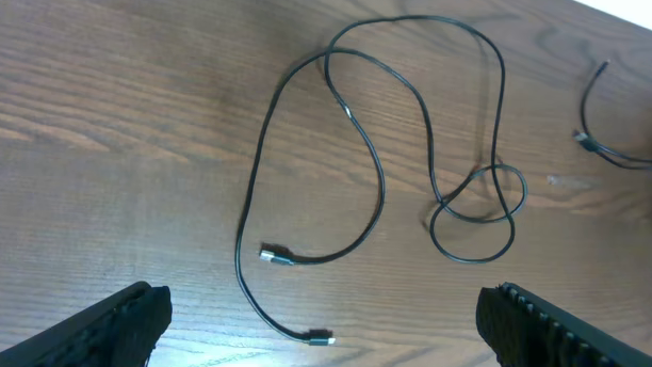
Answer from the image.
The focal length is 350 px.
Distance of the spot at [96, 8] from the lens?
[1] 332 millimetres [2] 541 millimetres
1
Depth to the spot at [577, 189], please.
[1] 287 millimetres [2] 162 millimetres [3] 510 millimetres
3
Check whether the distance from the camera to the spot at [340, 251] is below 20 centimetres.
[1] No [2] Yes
1
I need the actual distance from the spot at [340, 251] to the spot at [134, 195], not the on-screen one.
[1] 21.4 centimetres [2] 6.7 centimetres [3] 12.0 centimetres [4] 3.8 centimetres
1
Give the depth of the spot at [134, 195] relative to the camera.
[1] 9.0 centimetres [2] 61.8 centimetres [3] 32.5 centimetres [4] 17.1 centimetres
3
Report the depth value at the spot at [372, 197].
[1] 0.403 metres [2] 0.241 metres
1
